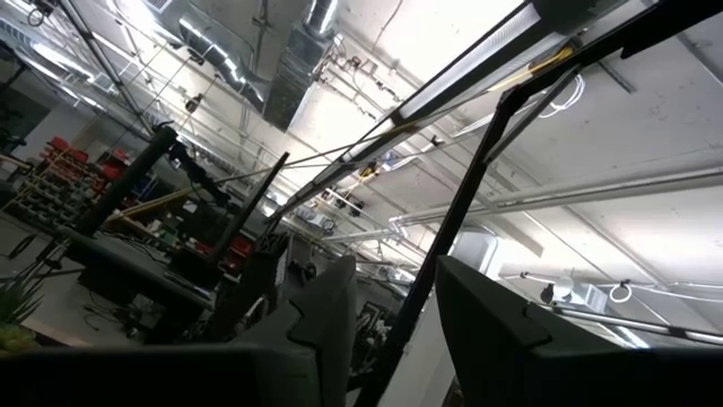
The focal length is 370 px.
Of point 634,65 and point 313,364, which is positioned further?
point 634,65

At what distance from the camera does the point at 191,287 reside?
1.214m

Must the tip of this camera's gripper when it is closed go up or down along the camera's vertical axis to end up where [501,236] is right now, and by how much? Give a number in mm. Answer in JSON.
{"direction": "down", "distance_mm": 332}

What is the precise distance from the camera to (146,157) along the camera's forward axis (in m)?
1.158

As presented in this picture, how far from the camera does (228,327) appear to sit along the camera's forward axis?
0.677 m

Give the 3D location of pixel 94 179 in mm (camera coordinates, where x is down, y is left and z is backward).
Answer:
(-337, 3268, -4376)

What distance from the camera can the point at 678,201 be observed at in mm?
2654

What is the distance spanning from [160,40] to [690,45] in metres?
4.566

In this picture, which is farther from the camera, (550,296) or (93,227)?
(550,296)

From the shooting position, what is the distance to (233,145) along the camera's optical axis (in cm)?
562.1

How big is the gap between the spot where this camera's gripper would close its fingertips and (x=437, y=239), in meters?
0.828

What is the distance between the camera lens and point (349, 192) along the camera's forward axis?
5577 millimetres

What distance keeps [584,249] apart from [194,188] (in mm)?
3769

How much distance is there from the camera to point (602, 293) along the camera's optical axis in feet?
13.534

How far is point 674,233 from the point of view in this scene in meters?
2.932

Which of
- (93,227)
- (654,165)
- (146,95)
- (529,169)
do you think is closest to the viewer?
(93,227)

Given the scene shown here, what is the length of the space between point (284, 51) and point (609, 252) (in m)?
3.584

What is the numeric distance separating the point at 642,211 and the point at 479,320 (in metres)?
3.605

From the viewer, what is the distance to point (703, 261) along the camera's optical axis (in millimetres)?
3038

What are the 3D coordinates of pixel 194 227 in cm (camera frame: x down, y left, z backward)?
(19.3, 158.6, -340.3)

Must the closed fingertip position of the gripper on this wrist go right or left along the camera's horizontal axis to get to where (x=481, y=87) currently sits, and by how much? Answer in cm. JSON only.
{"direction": "right", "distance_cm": 54.9}

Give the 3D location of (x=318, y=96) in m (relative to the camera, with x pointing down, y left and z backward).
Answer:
(-1.100, 0.465, -3.645)

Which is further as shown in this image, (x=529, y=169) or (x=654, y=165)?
(x=529, y=169)

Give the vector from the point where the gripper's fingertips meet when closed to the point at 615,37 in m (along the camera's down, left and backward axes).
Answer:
(-0.355, -0.487, -0.608)

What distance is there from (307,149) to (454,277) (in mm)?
4832

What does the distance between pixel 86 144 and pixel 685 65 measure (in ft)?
20.464

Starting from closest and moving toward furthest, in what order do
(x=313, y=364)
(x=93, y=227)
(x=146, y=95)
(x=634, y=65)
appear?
(x=313, y=364), (x=93, y=227), (x=634, y=65), (x=146, y=95)
